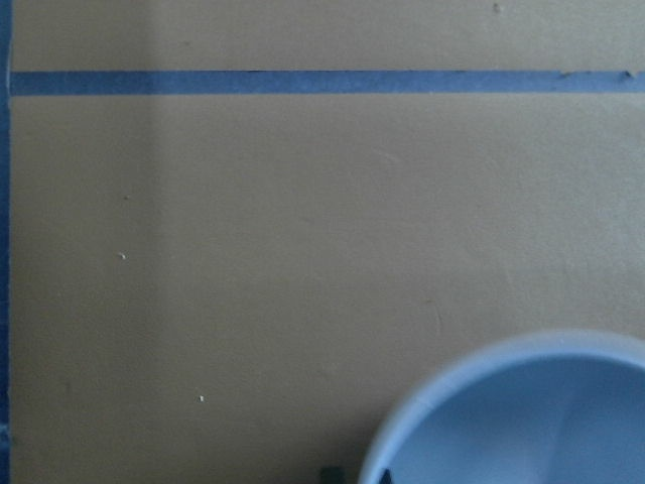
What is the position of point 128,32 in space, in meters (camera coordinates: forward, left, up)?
(0.190, 0.079, 0.086)

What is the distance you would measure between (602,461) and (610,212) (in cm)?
10.3

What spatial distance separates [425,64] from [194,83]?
98mm

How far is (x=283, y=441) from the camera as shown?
186 mm

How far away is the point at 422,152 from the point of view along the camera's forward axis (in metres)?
0.198

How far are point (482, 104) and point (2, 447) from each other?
0.236 metres

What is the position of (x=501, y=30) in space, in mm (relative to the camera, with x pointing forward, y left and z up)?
(204, -78, 94)

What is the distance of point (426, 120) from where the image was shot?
0.199 meters

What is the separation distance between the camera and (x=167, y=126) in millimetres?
189

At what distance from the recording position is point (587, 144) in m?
0.205

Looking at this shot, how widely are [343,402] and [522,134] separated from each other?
13.7 cm

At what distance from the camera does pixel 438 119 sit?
200 millimetres

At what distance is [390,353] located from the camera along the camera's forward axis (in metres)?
0.192

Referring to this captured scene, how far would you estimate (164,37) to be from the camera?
0.191m

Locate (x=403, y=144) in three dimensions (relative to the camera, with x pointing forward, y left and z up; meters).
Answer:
(0.198, -0.034, 0.042)

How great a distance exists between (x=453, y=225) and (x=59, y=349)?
0.164 m

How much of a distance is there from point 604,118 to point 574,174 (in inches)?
1.16

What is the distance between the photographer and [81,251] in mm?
183
